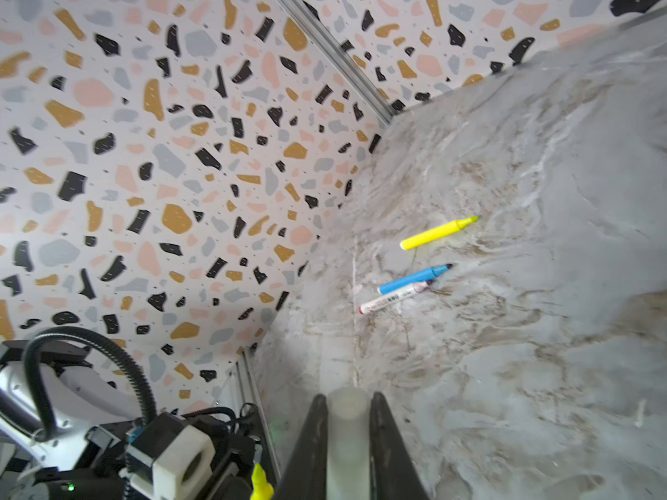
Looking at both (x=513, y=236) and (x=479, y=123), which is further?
(x=479, y=123)

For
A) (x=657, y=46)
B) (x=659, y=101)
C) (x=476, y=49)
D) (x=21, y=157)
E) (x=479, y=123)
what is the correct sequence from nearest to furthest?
(x=659, y=101) < (x=657, y=46) < (x=479, y=123) < (x=476, y=49) < (x=21, y=157)

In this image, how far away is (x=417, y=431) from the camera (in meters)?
0.29

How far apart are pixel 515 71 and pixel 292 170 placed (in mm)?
514

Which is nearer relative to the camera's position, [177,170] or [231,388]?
[177,170]

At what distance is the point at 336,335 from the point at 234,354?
0.41m

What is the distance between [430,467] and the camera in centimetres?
26.2

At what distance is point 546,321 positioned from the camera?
0.798ft

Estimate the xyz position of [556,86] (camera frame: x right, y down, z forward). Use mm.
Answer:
(305, -209, 365)

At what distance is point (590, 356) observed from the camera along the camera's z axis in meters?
0.21

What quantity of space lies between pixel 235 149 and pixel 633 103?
2.271 feet

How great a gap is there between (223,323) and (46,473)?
1.546 feet

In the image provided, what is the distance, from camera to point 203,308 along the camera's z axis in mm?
715

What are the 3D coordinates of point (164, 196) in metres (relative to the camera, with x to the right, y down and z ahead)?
(-0.377, -0.112, 0.652)

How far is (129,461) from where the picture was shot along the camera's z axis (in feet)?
0.68

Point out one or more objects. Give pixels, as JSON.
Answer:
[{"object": "clear cap", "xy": [348, 432]}]

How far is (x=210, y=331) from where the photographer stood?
72.8cm

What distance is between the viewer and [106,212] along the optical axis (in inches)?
24.29
